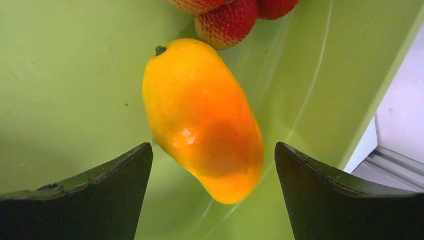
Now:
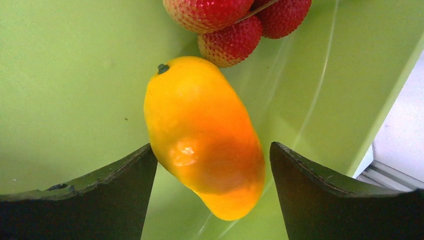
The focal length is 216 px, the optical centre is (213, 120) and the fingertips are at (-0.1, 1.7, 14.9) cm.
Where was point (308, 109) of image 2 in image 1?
[306, 93]
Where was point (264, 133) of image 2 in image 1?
[263, 118]
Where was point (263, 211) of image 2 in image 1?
[264, 194]
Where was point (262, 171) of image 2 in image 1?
[260, 153]
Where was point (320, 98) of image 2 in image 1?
[318, 81]
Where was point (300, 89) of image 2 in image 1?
[298, 72]
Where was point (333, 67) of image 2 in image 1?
[331, 48]
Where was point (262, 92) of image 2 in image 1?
[261, 76]
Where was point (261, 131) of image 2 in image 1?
[259, 116]
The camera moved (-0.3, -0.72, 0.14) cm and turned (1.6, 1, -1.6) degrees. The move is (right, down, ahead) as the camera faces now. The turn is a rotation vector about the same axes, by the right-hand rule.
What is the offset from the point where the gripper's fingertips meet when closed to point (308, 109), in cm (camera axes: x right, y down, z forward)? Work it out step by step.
Match in image 1: (306, 93)
Lens distortion: small
Corrected for the turn = (306, 93) rotated by (-1.6, -1, 1.6) degrees = (302, 102)
Parallax in y = 102 - 109 = -7 px, too small to triangulate
Depth by eye ≈ 15.5 cm
Right of the camera = (x - centre x) × depth / focal length = (308 - 213) × 15.5 / 216 = 6.8 cm
Down from the camera = (y - centre y) × depth / focal length = (109 - 120) × 15.5 / 216 = -0.8 cm
Offset = (right, down, depth) - fingertips = (6.8, -0.8, 15.5) - (-0.1, 1.7, 14.9) = (6.9, -2.5, 0.6) cm
Between the fingers? no
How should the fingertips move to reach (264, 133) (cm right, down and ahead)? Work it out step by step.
Match in image 1: (263, 118)
Lens distortion: small, but there's too little parallax to triangulate reliably
Depth by eye ≈ 17.5 cm
Right of the camera = (x - centre x) × depth / focal length = (264 - 213) × 17.5 / 216 = 4.1 cm
Down from the camera = (y - centre y) × depth / focal length = (133 - 120) × 17.5 / 216 = 1.1 cm
Offset = (right, down, depth) - fingertips = (4.1, 1.1, 17.5) - (-0.1, 1.7, 14.9) = (4.2, -0.6, 2.6) cm
Between the fingers? no
